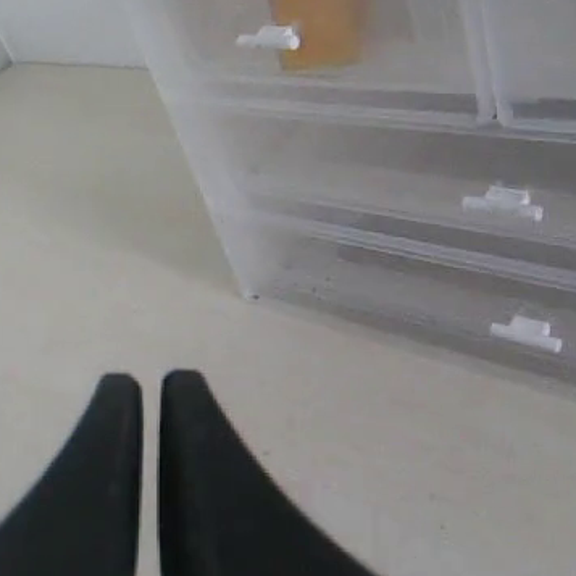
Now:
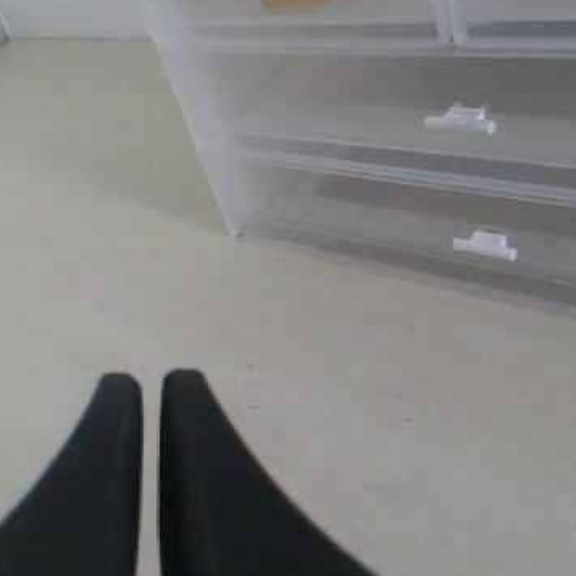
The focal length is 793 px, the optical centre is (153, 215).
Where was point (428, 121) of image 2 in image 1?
[466, 202]
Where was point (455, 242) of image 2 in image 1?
[493, 327]
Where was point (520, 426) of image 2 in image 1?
[569, 547]
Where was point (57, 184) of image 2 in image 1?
[59, 228]
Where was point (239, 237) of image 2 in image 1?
[253, 300]
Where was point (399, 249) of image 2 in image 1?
[428, 325]
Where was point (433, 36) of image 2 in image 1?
[473, 111]
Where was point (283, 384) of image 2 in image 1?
[301, 479]
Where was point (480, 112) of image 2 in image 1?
[524, 195]
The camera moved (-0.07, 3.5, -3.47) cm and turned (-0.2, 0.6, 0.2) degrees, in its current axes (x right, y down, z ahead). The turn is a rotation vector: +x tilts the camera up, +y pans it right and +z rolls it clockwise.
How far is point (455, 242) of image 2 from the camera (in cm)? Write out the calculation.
In image 1: (493, 327)
Lens distortion: small
With the camera's turn undone = (493, 327) rotated by (0.2, -0.6, -0.2) degrees = (483, 323)
Disparity in y = 323 - 242 = 81 px
Pixels from centre = 323 - 215 = 108 px
Depth = (focal length * move down - pixels from centre * move ahead) / disparity = (793 * 3.5 - 108 * (-3.47)) / 81 = (2775.5 - (-374.76)) / 81 = 3150.26 / 81 = 38.9 cm
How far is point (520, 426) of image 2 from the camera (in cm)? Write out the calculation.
In image 1: (569, 547)
Lens distortion: small
With the camera's turn undone = (569, 547) rotated by (0.2, -0.6, -0.2) degrees = (559, 541)
Disparity in y = 541 - 426 = 115 px
Pixels from centre = 541 - 215 = 326 px
Depth = (focal length * move down - pixels from centre * move ahead) / disparity = (793 * 3.5 - 326 * (-3.47)) / 115 = (2775.5 - (-1131.22)) / 115 = 3906.72 / 115 = 34.0 cm
